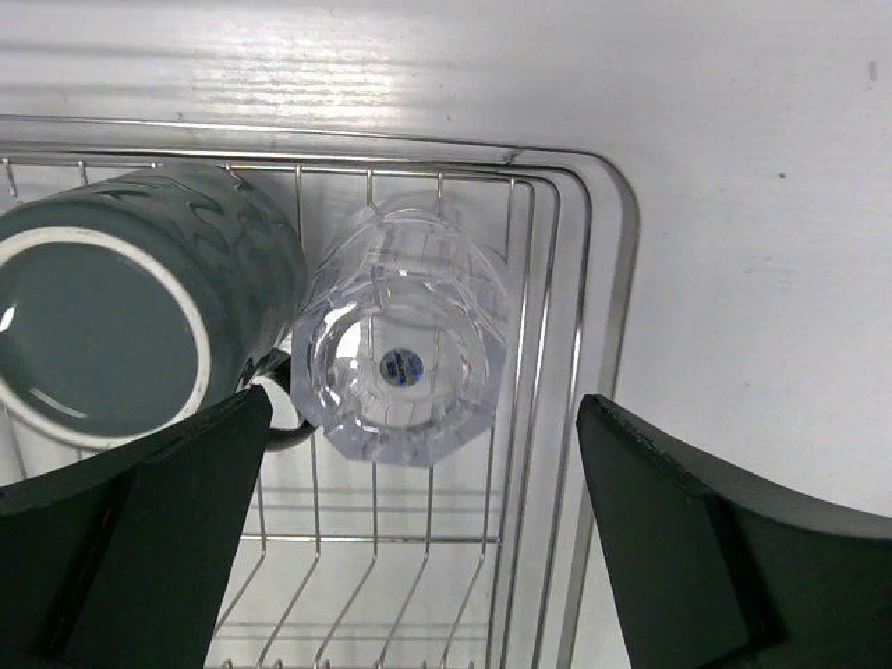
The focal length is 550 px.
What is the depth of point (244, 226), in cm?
19.2
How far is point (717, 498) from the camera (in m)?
0.080
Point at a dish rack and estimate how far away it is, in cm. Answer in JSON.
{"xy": [579, 321], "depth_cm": 28.2}
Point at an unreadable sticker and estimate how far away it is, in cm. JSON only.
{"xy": [402, 368], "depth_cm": 16.4}
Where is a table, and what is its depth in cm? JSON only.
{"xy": [753, 209], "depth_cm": 26.2}
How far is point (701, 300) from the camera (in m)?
0.279
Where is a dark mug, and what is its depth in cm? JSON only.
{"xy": [133, 314], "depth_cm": 15.5}
